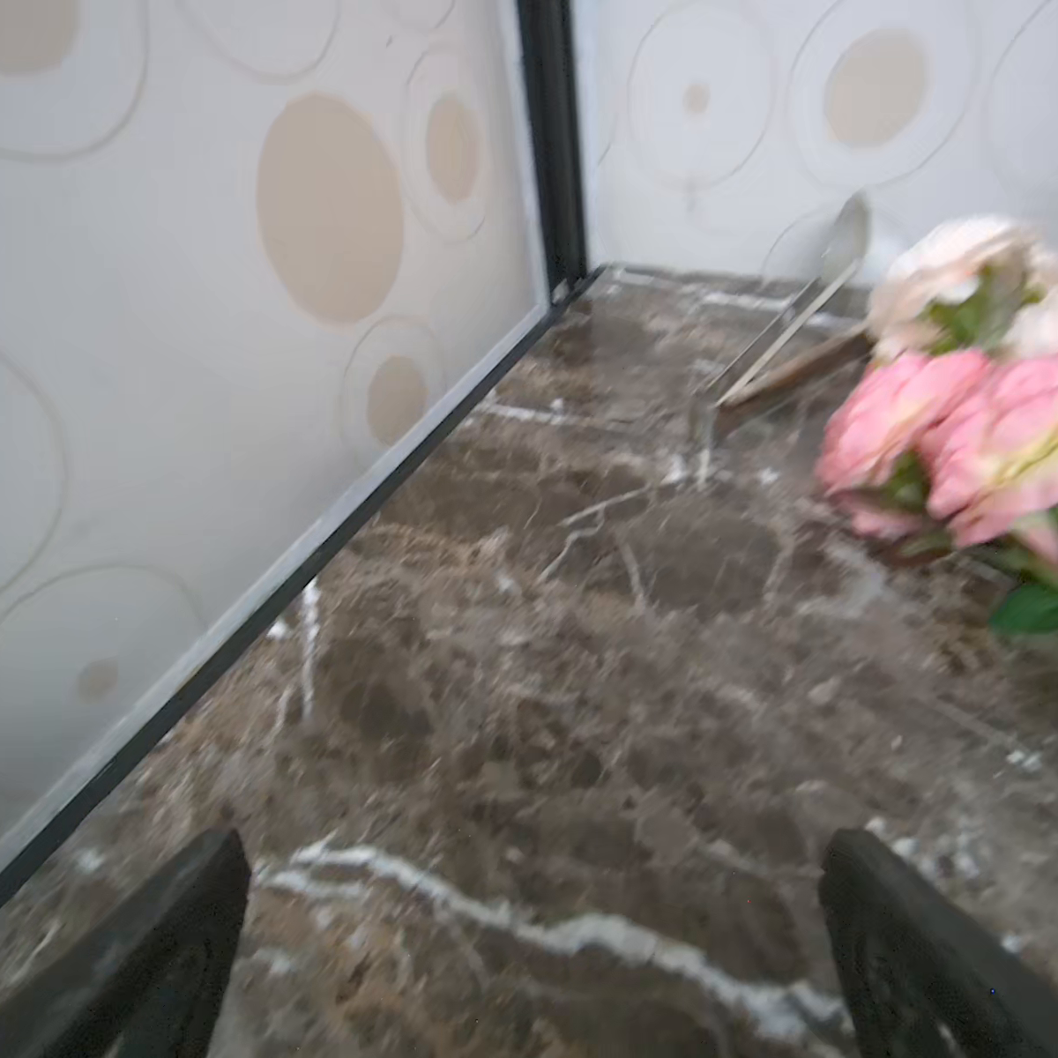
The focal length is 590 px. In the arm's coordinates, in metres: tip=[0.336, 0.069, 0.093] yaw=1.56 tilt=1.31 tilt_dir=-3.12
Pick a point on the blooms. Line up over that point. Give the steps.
Blooms: pixel (996, 439)
Going straight down, the gripper lands at: (573, 1003)
Gap right in the image ≈ 0.149 m
Gap up in the image ≈ 0.124 m
Image right, in the arm's axes = (cos(yaw), sin(yaw)) = (cos(1.56), sin(1.56)) = (0.011, 1.000)
Image up, in the arm's axes = (-sin(yaw), cos(yaw)) = (-1.000, 0.011)
Move = gap right × image right + gap up × image up = 0.149 × (0.011, 1.000) + 0.124 × (-1.000, 0.011) = (-0.122, 0.150) m
New position = tip + move = (0.336, 0.069) + (-0.122, 0.150) = (0.214, 0.219) m
Length of the move = √((-0.122)² + 0.150²) = 0.193 m
Lined up before the move (within 0.02 m)? 0.193 ≥ 0.02, so no
